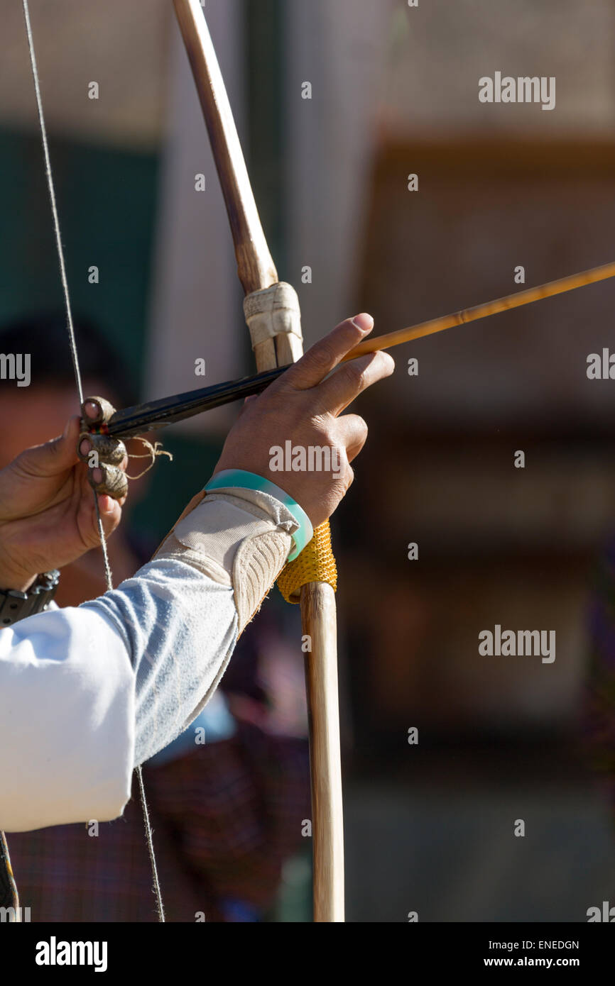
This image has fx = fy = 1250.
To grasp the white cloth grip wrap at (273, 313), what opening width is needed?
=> 39 millimetres.
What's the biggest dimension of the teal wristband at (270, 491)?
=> 63 millimetres.
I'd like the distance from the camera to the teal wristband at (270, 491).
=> 705 millimetres.
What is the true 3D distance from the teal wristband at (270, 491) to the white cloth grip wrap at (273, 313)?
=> 163 millimetres.
